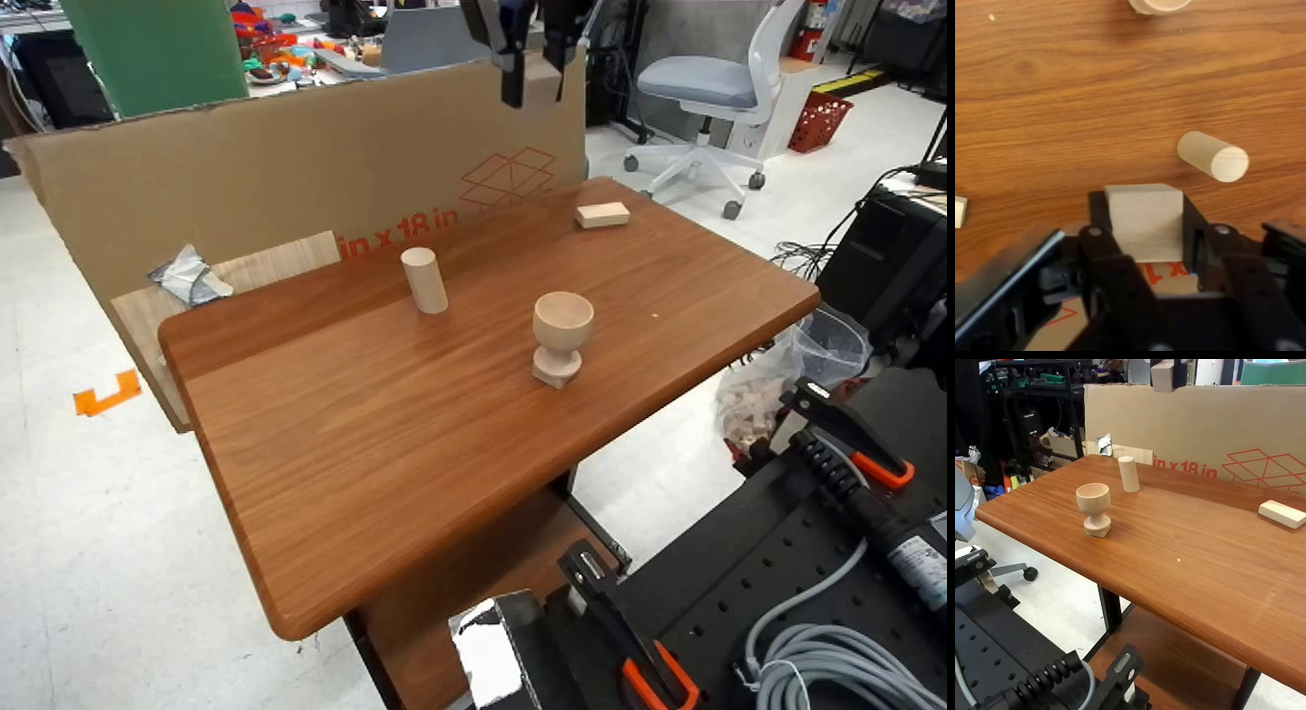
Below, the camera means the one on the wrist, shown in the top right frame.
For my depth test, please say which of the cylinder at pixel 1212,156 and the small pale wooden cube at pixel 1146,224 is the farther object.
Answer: cylinder
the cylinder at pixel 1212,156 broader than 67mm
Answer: no
